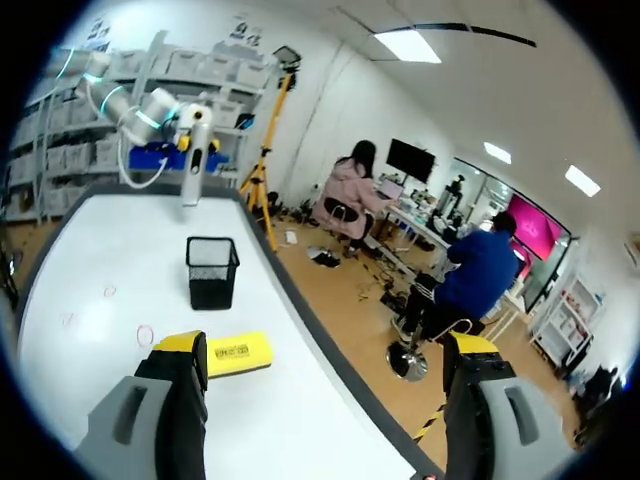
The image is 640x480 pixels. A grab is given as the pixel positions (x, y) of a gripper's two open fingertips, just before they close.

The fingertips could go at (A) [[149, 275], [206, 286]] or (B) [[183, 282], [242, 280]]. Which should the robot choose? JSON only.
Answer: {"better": "B", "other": "finger_hits_object"}

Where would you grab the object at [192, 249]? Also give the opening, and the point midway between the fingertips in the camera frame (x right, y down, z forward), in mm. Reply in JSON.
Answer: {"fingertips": [[182, 275], [240, 274]], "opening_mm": 90, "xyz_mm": [-166, 45, 276]}

